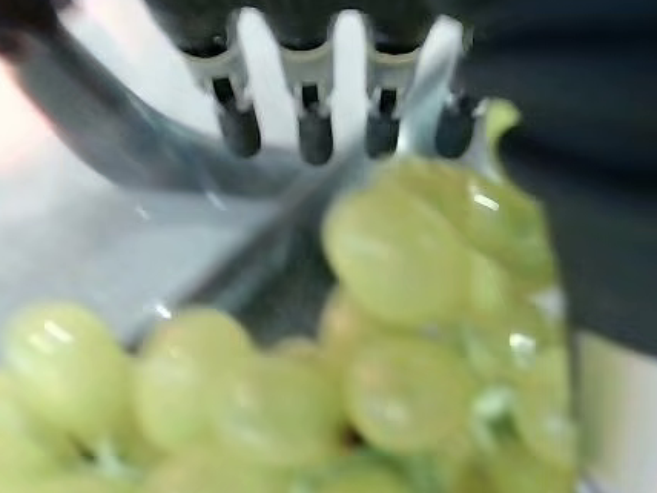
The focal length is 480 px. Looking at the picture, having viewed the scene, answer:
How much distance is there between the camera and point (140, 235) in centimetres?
20.6

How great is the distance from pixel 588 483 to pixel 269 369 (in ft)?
0.19

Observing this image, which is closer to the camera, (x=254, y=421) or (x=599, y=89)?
(x=599, y=89)

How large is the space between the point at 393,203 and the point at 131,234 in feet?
0.50

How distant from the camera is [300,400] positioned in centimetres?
9.1

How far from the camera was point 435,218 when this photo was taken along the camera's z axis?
9.0 centimetres

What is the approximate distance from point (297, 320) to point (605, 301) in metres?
0.11

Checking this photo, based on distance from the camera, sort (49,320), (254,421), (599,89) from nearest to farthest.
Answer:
(599,89)
(254,421)
(49,320)

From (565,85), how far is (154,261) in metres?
0.18

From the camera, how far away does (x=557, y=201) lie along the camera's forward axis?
0.172 ft

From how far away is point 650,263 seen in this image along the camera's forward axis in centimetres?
4.8

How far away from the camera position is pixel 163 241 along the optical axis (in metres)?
0.20

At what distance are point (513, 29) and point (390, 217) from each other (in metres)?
0.04

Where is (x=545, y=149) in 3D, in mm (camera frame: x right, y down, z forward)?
(25, -11, 53)

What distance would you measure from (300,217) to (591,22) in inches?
5.25

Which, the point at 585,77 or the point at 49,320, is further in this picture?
the point at 49,320

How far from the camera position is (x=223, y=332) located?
107 mm

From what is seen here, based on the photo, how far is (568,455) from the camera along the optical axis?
79mm

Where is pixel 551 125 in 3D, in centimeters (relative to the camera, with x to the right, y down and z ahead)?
(2.4, -1.3, 5.1)

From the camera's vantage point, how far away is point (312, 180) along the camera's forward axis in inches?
7.21

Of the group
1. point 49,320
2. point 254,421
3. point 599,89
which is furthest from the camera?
point 49,320

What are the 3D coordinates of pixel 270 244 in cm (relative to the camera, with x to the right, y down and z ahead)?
(-2.0, -0.1, 16.8)

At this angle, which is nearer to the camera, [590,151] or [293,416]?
[590,151]
